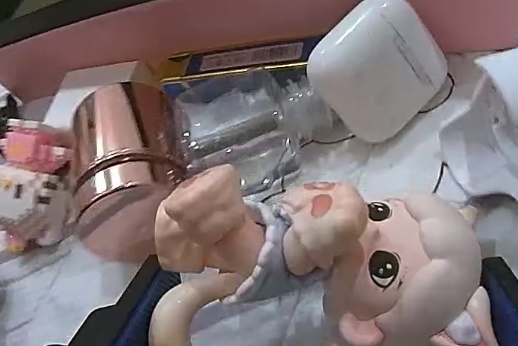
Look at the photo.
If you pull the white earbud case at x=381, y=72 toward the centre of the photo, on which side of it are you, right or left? left
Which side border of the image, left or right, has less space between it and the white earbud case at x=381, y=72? right
